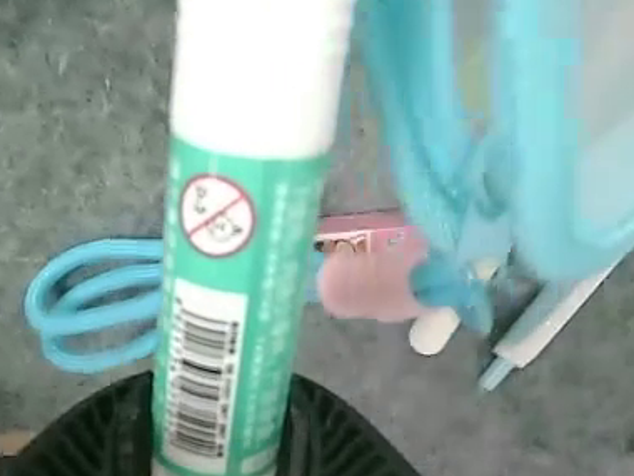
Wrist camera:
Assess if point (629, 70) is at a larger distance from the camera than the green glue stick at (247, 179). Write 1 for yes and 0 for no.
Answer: 1
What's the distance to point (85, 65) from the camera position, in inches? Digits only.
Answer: 7.9
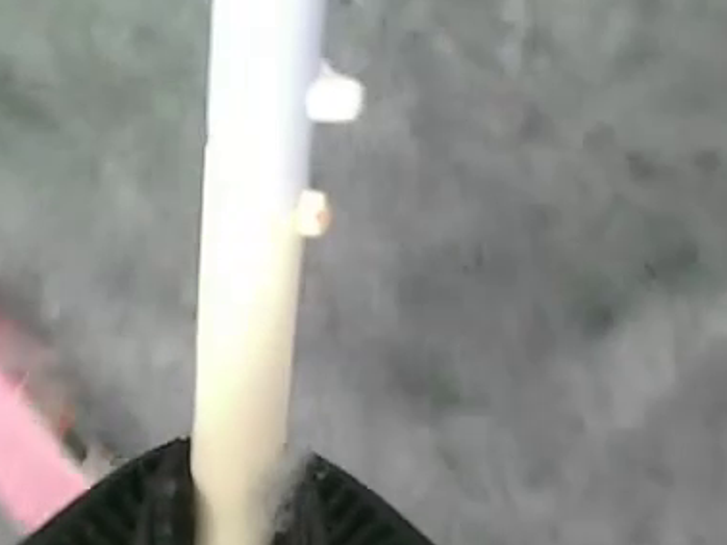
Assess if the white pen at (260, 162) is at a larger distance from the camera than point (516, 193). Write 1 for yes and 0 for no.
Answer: 0
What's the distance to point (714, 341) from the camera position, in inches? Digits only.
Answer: 6.7
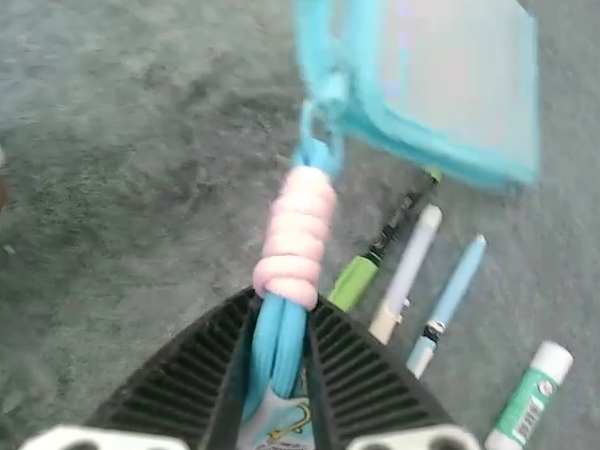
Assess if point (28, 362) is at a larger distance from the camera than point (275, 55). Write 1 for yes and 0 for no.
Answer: 0
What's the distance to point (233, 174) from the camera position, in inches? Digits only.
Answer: 10.7
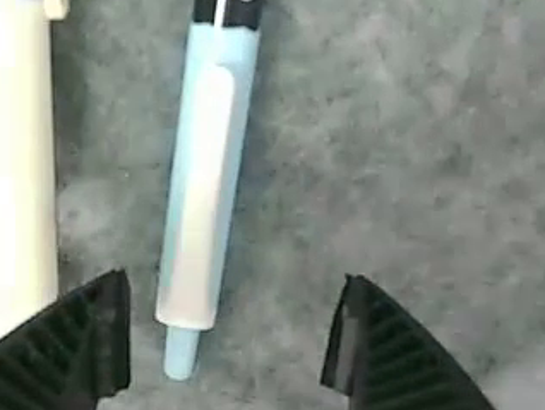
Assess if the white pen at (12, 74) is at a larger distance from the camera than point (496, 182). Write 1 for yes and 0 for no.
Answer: 0
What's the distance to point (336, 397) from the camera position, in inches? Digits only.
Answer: 5.9
